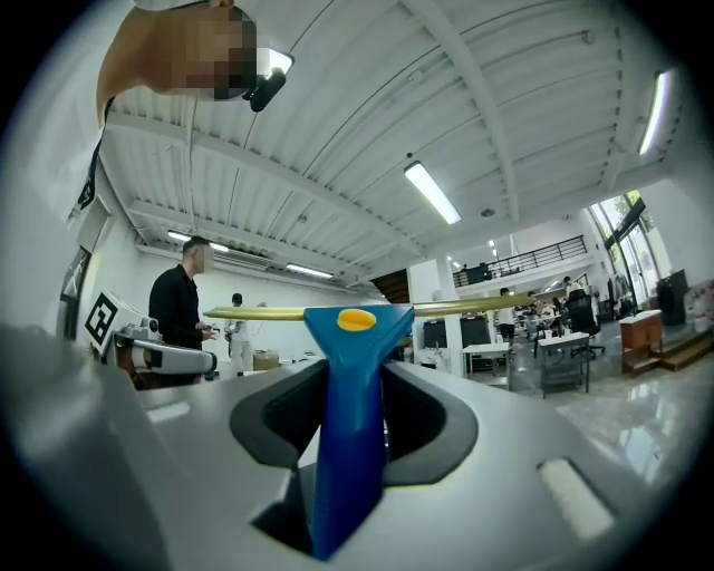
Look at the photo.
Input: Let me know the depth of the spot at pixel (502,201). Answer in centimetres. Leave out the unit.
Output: 201
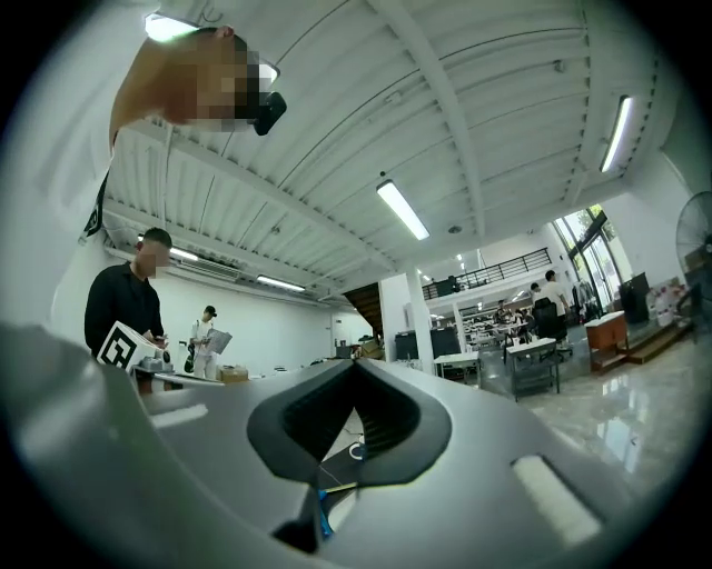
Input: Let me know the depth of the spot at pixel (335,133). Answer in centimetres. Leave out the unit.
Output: 127
